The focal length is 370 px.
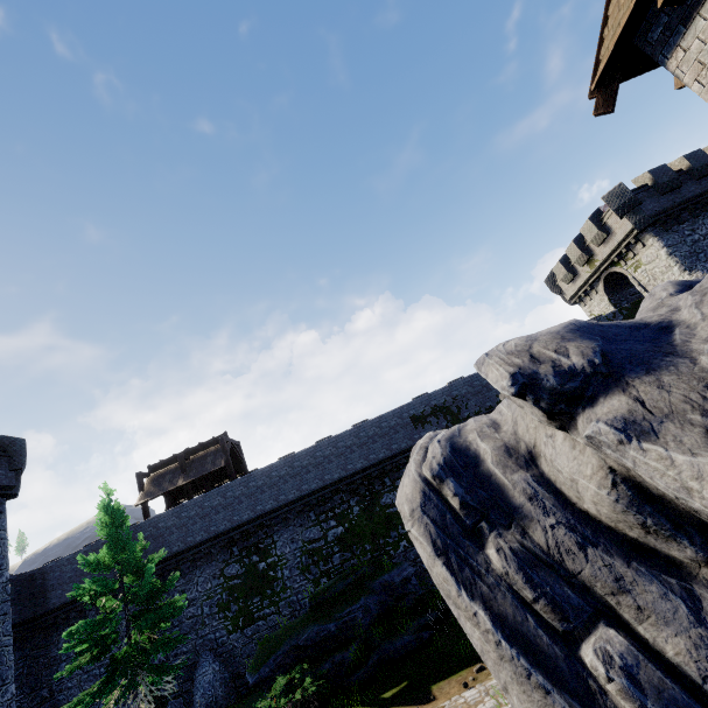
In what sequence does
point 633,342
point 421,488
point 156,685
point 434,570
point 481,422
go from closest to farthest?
1. point 633,342
2. point 434,570
3. point 421,488
4. point 481,422
5. point 156,685

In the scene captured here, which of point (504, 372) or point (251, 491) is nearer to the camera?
point (504, 372)

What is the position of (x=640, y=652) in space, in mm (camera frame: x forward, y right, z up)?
(2797, 2123, -2215)

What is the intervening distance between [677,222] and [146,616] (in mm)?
34934

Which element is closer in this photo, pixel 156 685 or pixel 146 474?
pixel 156 685

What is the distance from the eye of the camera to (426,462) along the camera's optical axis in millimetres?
4723

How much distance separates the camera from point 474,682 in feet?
36.0

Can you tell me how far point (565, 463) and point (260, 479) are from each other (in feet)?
72.7

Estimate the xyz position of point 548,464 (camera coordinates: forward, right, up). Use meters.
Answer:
(3.86, 1.99, -1.14)

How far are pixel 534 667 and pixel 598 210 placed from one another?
31225 millimetres

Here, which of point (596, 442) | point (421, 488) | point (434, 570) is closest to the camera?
point (596, 442)

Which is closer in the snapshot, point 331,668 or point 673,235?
point 331,668

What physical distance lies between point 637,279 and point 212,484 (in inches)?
1317

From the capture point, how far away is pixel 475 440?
472 centimetres

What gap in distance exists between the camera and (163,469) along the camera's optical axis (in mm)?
25982

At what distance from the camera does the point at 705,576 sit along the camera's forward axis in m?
2.81

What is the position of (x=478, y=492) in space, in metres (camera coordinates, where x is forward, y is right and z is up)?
(4.15, 1.38, -1.54)

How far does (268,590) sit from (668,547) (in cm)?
2323

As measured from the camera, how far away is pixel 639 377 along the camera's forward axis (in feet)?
9.54

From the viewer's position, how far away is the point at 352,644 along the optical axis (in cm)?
1495

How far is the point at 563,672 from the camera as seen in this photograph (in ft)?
9.79

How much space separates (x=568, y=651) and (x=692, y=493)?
1.77 meters

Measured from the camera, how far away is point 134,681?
1311cm
